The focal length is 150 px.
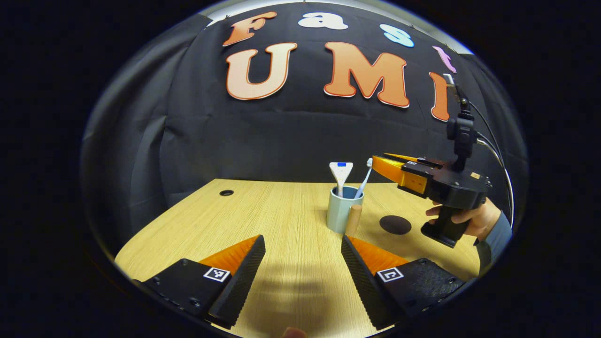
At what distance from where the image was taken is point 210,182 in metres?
0.634

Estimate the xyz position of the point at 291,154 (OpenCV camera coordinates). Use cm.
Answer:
(-3.6, -8.1, 60.7)

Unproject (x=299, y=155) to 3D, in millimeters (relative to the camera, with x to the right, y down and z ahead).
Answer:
(-5, -79, 606)

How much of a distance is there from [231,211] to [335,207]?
304mm

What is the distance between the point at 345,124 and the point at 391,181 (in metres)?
0.390

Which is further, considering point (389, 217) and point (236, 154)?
point (236, 154)

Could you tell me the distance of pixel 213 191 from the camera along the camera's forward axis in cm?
54.2

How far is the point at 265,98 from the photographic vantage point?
524 mm

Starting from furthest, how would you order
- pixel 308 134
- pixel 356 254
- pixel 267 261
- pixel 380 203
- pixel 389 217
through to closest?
pixel 308 134 → pixel 380 203 → pixel 389 217 → pixel 267 261 → pixel 356 254

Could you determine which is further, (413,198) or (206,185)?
(206,185)

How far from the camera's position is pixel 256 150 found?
2.006 ft

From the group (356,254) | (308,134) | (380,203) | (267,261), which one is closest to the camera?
(356,254)

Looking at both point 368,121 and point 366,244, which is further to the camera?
point 368,121

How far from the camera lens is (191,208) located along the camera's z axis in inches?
15.82

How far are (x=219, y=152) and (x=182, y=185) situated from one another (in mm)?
271

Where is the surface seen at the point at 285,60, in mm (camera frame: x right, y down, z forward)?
(-61, -518, 448)

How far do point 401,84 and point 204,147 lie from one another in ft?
3.143

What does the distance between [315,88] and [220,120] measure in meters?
0.435

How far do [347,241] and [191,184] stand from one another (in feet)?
2.450

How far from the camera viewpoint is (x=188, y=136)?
524 mm

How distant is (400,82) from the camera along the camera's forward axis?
42.4 cm

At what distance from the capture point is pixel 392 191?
0.554 meters

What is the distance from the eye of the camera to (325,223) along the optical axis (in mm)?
377
